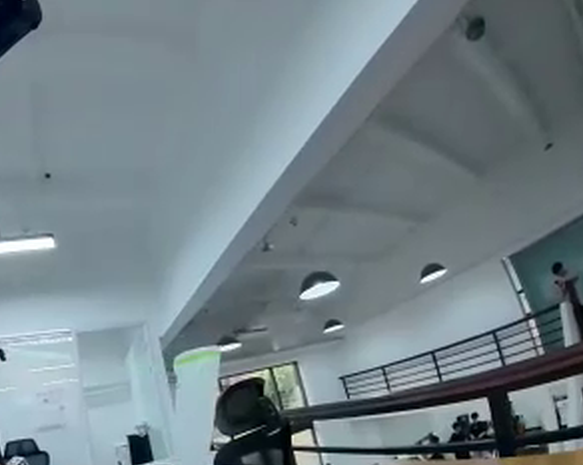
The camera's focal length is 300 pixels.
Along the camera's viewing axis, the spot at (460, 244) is 6.60 m out.
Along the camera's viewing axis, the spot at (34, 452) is 1.60 m out.
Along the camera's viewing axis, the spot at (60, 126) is 2.37 m out.
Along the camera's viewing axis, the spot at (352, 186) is 5.06 m out.
